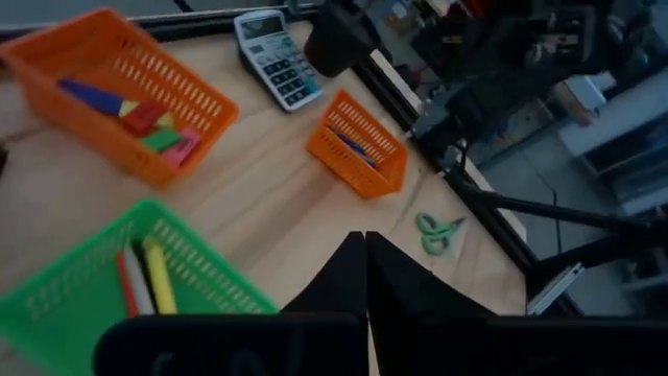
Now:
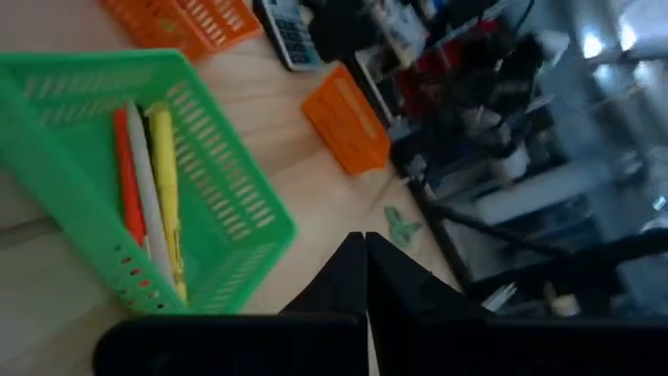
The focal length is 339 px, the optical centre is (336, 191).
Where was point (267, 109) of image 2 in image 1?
[268, 169]
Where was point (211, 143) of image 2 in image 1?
[200, 260]
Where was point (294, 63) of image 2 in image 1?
[292, 104]
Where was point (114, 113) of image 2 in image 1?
[115, 257]
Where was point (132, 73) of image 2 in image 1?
[114, 234]
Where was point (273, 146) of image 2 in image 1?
[279, 208]
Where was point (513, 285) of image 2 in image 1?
[578, 266]
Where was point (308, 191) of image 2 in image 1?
[321, 240]
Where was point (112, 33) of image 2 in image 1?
[106, 173]
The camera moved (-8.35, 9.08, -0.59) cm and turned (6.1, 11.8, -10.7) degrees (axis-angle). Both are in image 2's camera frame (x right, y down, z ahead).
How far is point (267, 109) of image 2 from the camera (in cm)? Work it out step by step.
In image 1: (268, 169)
Lens distortion: small
Without the rotation = (268, 169) rotated by (-6.1, -11.8, 10.7) degrees = (194, 185)
Parallax in y = 185 - 109 = 76 px
Pixels from centre = 185 - 191 = -6 px
Depth = (focal length * move down - pixels from centre * move ahead) / parallax = (339 * 9.08 - (-6) * (-0.59)) / 76 = (3078.12 - 3.54) / 76 = 3074.58 / 76 = 40.5 cm
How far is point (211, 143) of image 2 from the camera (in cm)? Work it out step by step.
In image 1: (200, 260)
Lens distortion: small
Without the rotation = (200, 260) rotated by (-6.1, -11.8, 10.7) degrees = (89, 271)
Parallax in y = 271 - 143 = 128 px
Pixels from centre = 271 - 191 = 80 px
Depth = (focal length * move down - pixels from centre * move ahead) / parallax = (339 * 9.08 - 80 * (-0.59)) / 128 = (3078.12 - (-47.2)) / 128 = 3125.32 / 128 = 24.4 cm
